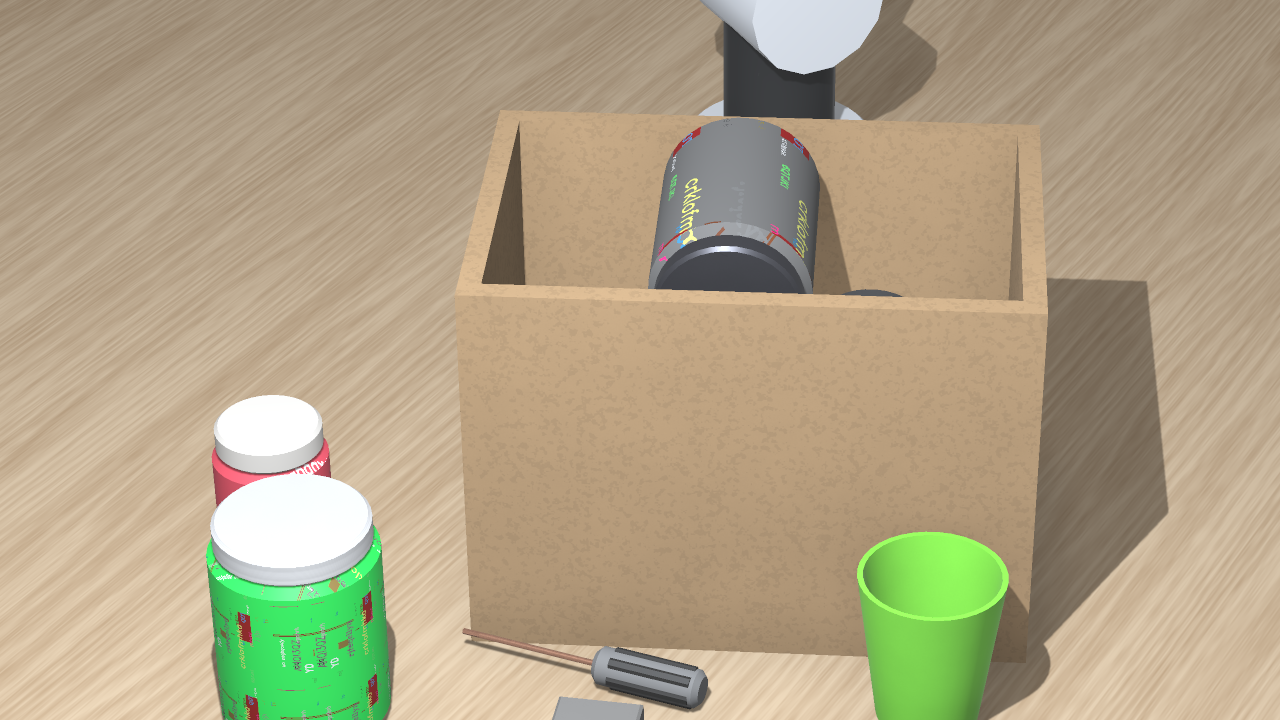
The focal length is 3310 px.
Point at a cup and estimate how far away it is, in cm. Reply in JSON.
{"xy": [930, 623], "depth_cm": 166.7}
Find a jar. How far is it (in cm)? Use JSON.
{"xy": [737, 212], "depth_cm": 171.6}
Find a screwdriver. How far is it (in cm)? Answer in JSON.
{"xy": [631, 672], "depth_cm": 174.5}
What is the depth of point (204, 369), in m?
2.036
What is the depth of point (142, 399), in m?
2.008
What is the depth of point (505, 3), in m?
2.460
